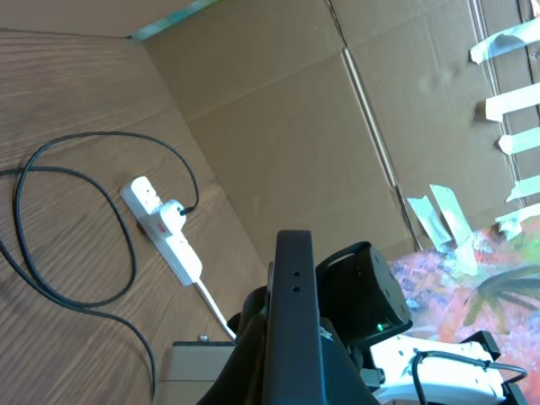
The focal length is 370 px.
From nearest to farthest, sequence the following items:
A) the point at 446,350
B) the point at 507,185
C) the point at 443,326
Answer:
the point at 446,350 → the point at 507,185 → the point at 443,326

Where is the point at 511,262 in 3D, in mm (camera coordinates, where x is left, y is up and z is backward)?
(-710, -177, -1017)

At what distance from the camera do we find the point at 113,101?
690 millimetres

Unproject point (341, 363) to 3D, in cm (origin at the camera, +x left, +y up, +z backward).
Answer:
(-1.3, -3.0, -6.6)

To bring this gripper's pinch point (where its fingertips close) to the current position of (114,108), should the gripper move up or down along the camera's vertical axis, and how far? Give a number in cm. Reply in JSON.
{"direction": "up", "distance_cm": 20.4}

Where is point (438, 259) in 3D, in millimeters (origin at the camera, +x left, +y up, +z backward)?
(-494, -167, -1036)

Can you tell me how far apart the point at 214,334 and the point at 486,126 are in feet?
2.64

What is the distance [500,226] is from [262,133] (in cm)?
70.9

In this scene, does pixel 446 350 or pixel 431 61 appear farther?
pixel 431 61

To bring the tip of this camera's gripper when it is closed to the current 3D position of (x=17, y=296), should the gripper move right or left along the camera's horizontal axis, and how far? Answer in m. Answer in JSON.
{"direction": "left", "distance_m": 0.262}

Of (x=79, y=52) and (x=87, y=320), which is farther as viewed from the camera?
(x=79, y=52)

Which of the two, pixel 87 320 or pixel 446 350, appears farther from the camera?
pixel 87 320

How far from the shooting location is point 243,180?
3.297ft

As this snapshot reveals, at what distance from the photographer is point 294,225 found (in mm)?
1041

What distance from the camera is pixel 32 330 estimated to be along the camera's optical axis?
38.9 centimetres

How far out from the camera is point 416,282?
107.3cm

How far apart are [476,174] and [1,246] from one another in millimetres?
988

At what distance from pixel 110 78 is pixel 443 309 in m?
1.09

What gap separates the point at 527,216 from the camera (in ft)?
3.14

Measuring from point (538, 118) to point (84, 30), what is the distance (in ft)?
3.33

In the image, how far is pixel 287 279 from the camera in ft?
0.30

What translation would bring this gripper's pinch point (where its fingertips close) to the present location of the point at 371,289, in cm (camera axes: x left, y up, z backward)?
(-5.9, -2.2, -13.3)

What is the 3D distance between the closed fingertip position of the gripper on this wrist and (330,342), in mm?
22

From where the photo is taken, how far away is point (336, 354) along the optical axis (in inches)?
2.75

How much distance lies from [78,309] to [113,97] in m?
0.41

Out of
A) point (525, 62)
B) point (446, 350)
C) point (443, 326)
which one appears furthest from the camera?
point (443, 326)

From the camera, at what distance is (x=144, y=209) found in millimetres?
611
